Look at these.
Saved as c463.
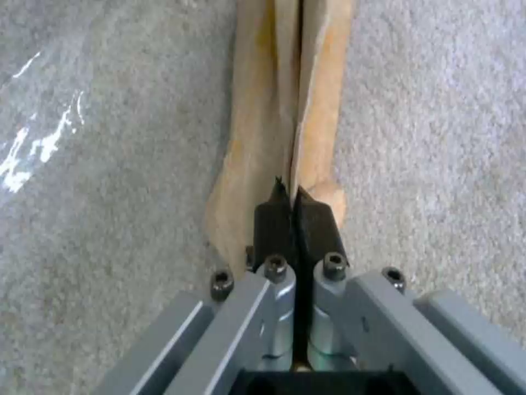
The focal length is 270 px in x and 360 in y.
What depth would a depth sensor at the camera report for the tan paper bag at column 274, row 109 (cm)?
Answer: 14.9
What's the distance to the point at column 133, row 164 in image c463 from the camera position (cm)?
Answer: 15.8
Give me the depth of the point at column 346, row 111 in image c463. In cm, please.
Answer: 18.5
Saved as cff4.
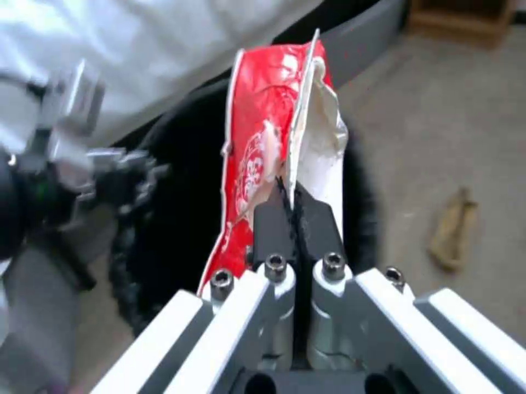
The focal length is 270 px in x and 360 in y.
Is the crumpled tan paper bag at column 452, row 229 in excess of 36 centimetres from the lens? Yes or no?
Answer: yes
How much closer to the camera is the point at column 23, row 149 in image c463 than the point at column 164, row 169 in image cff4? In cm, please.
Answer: 16.6
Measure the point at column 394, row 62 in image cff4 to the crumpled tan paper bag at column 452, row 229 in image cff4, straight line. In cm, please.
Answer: 81.2
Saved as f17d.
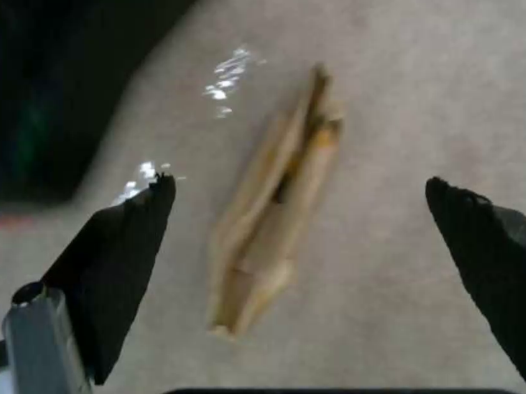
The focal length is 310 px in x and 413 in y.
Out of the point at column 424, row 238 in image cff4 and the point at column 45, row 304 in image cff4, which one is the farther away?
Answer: point at column 424, row 238 in image cff4
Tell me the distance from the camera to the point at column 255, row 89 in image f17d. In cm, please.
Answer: 34.4
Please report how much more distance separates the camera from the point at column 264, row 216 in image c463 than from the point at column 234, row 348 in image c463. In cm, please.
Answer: 5.5
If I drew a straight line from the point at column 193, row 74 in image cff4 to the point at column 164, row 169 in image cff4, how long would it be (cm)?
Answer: 37.1
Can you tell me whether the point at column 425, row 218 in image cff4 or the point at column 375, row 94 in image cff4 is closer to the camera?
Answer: point at column 425, row 218 in image cff4
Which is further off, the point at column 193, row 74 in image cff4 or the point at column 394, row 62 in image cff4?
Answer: point at column 394, row 62 in image cff4
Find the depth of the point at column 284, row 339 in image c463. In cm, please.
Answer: 9.5
